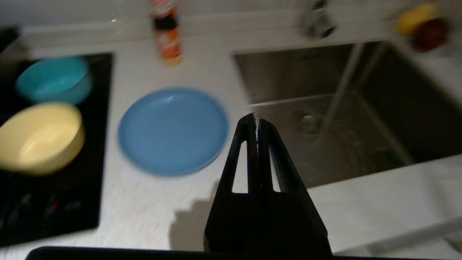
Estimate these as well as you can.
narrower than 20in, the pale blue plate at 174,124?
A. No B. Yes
B
